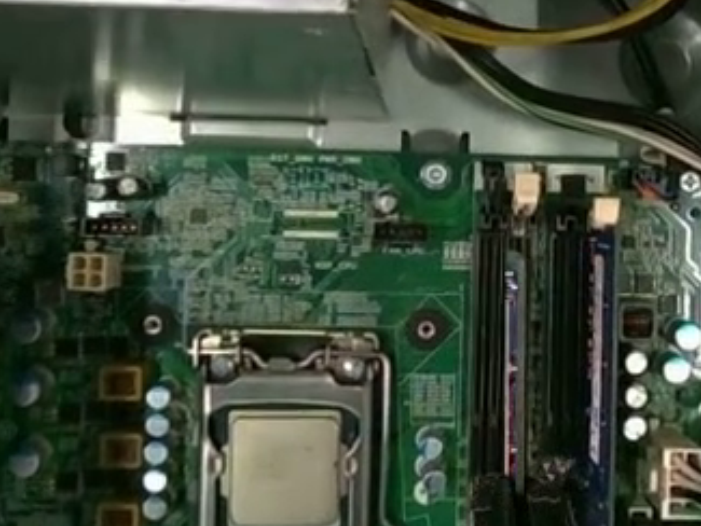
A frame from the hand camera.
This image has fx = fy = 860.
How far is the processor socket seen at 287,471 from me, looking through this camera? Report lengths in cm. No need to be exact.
24
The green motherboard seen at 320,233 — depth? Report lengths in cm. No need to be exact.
24
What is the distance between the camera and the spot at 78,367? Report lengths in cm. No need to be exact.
25
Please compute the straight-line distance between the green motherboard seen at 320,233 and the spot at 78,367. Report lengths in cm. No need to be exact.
8
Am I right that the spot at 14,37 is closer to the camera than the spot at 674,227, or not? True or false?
true
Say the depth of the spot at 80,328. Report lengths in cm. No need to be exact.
25
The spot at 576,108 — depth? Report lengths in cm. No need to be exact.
23
